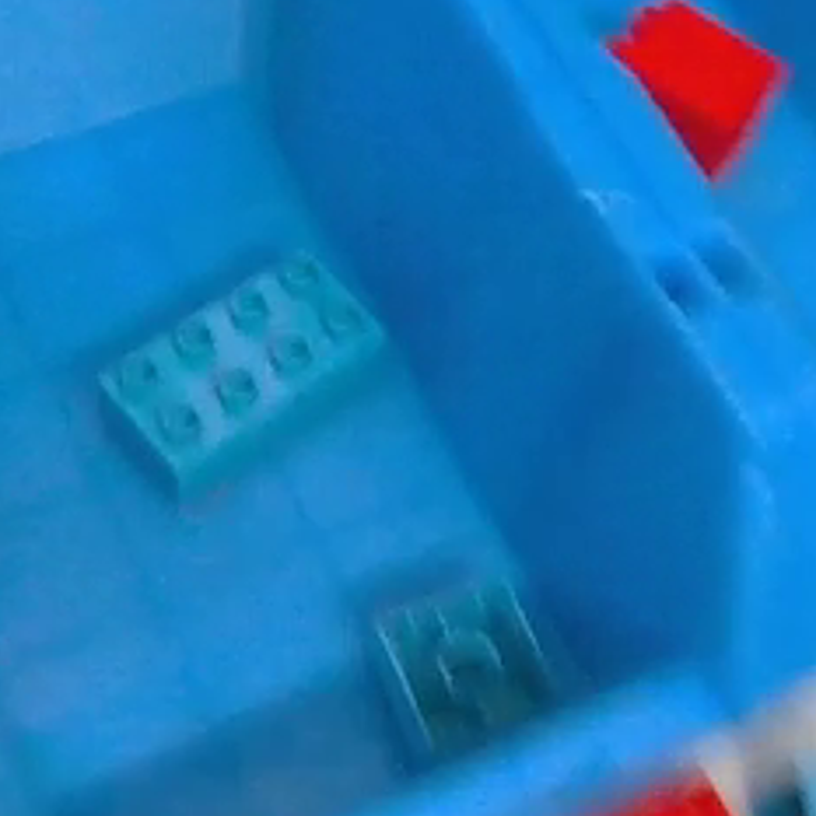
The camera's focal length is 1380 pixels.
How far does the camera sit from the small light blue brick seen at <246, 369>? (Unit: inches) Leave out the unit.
12.8
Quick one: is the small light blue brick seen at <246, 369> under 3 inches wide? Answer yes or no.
yes
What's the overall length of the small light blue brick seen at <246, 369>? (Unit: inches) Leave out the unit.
2.5
